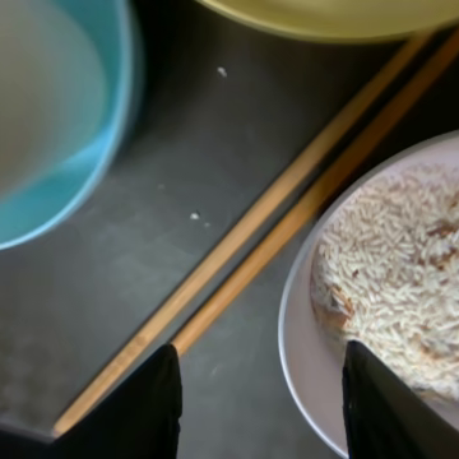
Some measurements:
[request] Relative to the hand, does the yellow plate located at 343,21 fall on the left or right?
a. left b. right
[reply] b
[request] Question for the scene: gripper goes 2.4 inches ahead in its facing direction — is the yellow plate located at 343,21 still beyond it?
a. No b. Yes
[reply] b
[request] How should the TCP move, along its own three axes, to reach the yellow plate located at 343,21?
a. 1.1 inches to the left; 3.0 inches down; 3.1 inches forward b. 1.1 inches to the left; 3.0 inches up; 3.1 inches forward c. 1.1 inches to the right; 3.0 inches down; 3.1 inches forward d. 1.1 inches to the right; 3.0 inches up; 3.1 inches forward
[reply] d
